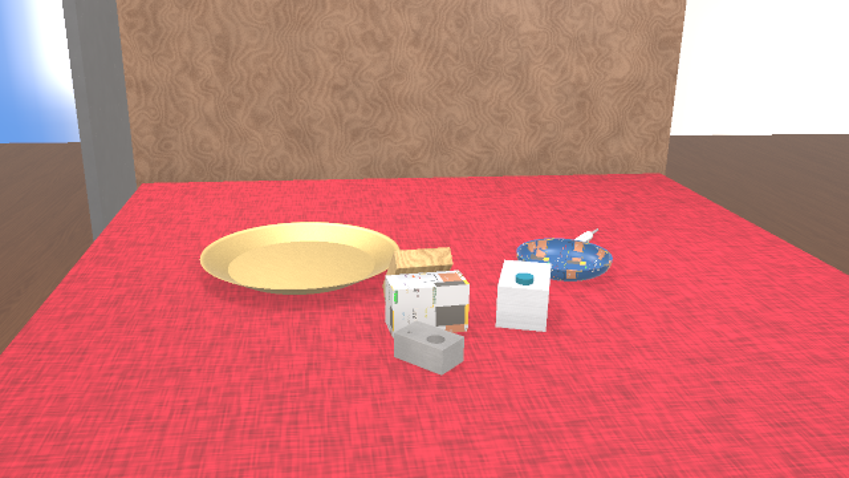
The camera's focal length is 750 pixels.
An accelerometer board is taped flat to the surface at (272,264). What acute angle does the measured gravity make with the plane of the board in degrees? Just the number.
90
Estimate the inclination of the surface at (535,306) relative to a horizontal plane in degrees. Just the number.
90
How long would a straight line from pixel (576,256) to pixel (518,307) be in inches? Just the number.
10.8
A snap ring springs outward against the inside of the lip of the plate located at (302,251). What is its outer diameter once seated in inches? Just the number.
10.8
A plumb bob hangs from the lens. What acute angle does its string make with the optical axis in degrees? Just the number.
71
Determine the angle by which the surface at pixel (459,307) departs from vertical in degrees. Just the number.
0
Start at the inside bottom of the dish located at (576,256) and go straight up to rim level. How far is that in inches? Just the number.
0.8
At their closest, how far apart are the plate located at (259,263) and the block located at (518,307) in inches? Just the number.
6.0
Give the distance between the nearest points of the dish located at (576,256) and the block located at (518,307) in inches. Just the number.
2.4
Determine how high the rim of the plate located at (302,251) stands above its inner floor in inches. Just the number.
0.8
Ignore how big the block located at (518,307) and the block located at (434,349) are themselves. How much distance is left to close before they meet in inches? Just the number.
3.8
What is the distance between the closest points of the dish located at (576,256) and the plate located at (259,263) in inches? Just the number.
6.6
